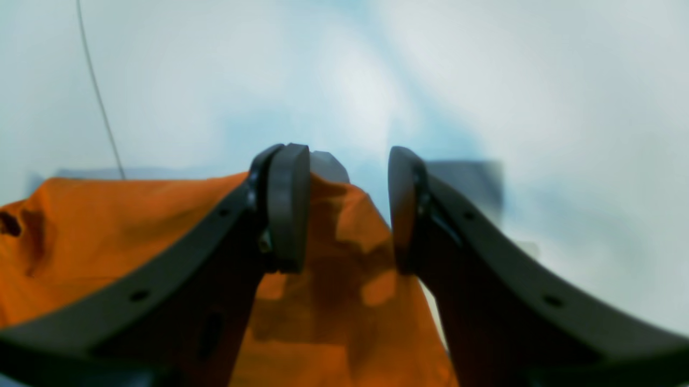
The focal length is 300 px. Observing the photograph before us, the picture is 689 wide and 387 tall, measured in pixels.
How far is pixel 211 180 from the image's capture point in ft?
0.431

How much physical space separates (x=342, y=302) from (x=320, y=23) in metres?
0.109

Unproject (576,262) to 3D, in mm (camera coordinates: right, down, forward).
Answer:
(90, 27, 114)

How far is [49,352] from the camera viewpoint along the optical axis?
4.0 cm

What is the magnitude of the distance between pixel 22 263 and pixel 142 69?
0.110 metres

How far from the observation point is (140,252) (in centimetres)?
12.9

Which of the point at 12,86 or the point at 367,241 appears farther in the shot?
the point at 12,86

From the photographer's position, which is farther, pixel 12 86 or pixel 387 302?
pixel 12 86

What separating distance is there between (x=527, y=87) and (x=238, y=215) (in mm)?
109

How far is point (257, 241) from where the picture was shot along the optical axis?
0.088 metres

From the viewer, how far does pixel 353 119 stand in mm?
119

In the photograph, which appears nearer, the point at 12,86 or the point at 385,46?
the point at 385,46

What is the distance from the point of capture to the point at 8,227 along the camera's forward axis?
0.138 meters

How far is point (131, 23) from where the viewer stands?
4.97 inches

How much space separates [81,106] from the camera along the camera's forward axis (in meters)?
0.138

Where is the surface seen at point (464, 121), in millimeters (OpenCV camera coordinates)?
(45, -28, 112)

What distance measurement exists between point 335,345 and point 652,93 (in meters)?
0.148

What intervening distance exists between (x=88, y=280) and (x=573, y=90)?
0.714ft

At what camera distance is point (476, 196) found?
0.116 metres

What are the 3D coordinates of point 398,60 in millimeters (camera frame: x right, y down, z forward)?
(20, -51, 112)

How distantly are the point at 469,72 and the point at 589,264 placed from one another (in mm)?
88
